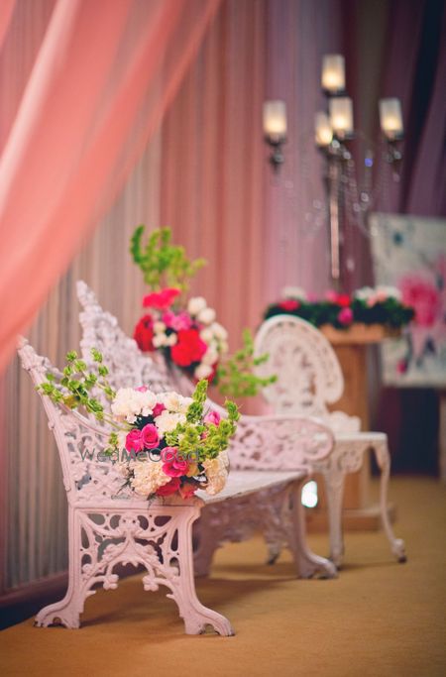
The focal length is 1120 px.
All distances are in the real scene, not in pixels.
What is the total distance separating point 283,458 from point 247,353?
17.7 inches

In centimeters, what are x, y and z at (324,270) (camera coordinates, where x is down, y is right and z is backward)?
(-48, 72, -791)

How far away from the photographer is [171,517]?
3355 mm

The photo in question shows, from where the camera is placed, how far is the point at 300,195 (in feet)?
25.0

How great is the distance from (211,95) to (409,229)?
2.87 metres

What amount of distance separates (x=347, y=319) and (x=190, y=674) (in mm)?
3039

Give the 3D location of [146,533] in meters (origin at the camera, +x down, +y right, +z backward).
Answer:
(0.59, -0.23, -3.37)

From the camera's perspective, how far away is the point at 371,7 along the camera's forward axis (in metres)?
9.09

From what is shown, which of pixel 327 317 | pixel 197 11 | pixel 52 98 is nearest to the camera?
pixel 52 98

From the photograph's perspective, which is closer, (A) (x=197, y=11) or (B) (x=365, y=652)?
(B) (x=365, y=652)

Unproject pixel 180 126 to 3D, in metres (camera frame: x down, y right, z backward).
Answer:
(-1.11, -0.22, -5.84)

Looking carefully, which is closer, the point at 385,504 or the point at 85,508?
the point at 85,508

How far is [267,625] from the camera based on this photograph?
3486mm

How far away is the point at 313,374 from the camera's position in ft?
17.3

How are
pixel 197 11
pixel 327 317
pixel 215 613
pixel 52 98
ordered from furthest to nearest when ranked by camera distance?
pixel 327 317, pixel 197 11, pixel 215 613, pixel 52 98

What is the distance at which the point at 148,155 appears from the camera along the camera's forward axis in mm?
5199

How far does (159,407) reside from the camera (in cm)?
331

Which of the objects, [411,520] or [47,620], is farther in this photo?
[411,520]

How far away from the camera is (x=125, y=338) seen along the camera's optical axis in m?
4.12

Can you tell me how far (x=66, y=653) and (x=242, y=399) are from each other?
3.08m

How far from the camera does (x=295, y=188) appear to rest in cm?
754

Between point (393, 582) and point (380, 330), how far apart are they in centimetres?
172

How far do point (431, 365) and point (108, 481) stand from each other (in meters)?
5.40
